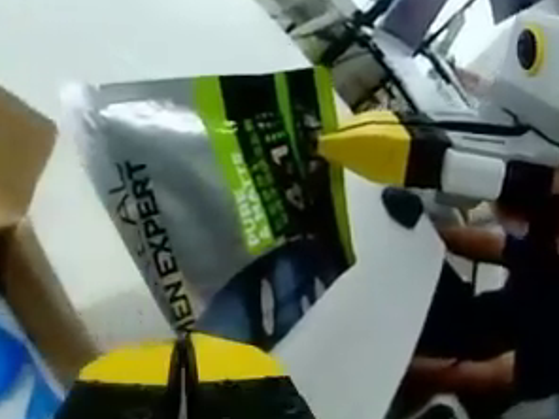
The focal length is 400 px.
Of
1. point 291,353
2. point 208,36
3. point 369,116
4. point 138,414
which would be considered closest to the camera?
point 138,414

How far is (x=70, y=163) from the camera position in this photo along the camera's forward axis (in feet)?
0.837

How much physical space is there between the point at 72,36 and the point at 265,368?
362mm

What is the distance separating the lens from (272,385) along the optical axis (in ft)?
0.272

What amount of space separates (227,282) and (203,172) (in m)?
0.048

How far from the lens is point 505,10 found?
1443 mm

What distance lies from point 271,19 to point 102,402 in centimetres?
78.2

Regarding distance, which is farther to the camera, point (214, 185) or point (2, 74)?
point (2, 74)

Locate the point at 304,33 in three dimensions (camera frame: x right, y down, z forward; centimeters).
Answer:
(17.9, -98.9, 212.6)

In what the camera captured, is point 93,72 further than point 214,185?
Yes

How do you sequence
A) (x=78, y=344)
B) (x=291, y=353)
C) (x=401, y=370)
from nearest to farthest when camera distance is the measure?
(x=78, y=344), (x=291, y=353), (x=401, y=370)

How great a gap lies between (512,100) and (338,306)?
0.838ft

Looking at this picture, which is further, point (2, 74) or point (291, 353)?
point (291, 353)

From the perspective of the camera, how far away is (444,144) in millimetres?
182

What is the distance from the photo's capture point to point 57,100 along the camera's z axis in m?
0.272

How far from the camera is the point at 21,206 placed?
5.05 inches

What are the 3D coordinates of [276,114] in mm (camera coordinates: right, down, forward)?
(-1, -46, 191)

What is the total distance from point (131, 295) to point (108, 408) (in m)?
0.185

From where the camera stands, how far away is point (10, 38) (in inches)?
10.35

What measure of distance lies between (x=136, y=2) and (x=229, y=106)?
371 mm

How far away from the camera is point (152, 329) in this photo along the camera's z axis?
0.788 ft

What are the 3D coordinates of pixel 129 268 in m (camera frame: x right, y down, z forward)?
(-0.098, 0.041, 0.251)

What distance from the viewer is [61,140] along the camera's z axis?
0.258m
